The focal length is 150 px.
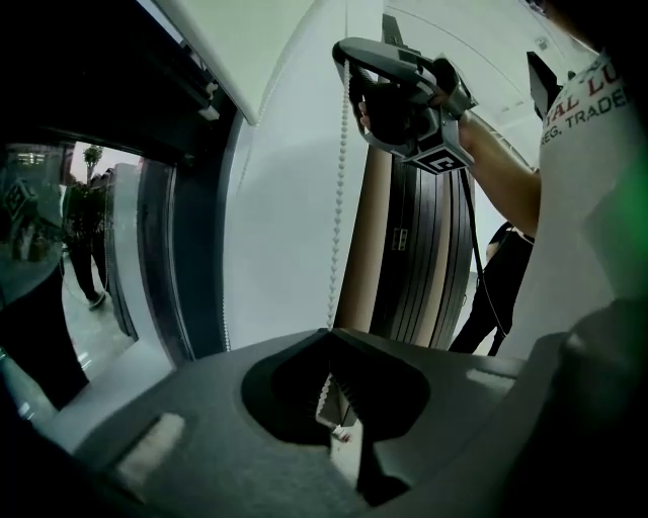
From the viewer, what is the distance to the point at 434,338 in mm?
475

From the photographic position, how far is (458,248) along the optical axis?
416 millimetres

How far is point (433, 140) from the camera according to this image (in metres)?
0.104

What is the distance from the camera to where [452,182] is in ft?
1.240

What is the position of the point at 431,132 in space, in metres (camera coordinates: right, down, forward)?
(0.098, -0.115, 0.099)

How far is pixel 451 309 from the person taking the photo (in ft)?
1.504

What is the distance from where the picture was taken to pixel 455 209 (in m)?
0.394

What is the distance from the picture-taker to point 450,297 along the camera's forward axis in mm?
449

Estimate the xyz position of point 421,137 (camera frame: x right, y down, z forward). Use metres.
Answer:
(0.095, -0.118, 0.112)

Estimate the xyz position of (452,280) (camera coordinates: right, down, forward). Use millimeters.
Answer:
(440, 83, 436)

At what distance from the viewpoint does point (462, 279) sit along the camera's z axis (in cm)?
44.0

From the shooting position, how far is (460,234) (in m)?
0.409
